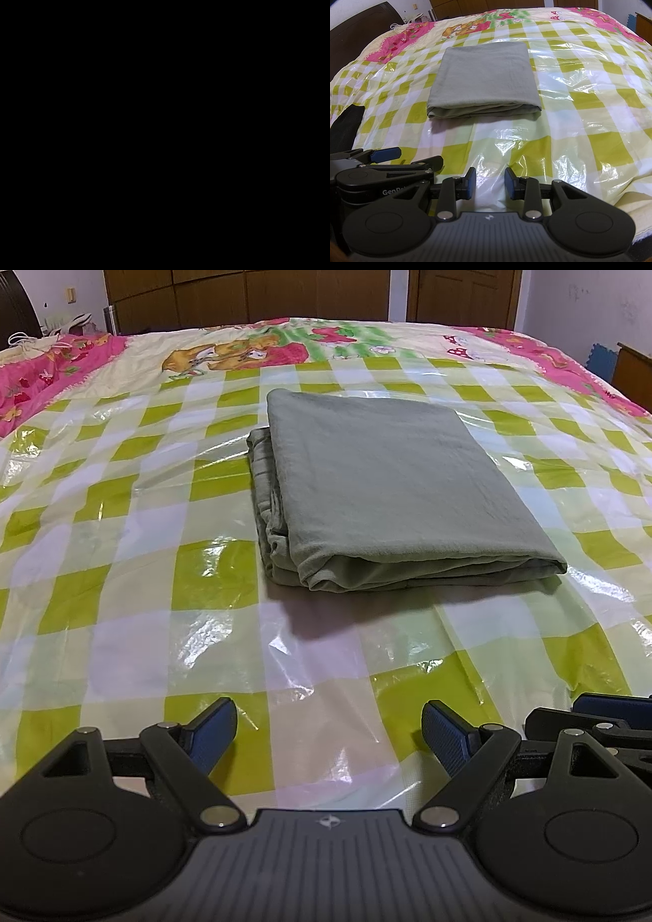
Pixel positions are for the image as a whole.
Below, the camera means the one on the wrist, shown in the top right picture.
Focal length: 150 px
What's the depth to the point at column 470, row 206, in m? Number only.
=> 0.161
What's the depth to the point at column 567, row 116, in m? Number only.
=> 0.210
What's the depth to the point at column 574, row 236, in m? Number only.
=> 0.039
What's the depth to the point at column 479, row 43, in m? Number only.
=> 0.451
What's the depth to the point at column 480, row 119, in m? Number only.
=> 0.244
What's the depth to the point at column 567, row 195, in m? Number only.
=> 0.076
